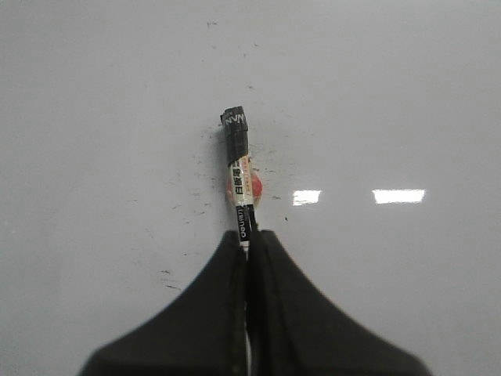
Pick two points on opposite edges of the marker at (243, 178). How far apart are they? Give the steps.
Real size ≈ 1.7 cm
Endpoints: (230, 180), (251, 177)
Size in pixels = √((251 − 230)² + (180 − 177)²) = 21 px
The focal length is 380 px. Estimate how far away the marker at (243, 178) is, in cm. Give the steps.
Distance = focal length × real size ÷ size in pixels = 380 × 1.7 ÷ 21 = 30.8 cm
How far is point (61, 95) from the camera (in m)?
0.345
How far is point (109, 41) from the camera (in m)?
0.350
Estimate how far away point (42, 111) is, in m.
0.344
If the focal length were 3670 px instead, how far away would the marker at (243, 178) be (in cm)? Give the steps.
Distance = focal length × real size ÷ size in pixels = 3670 × 1.7 ÷ 21 = 297.1 cm
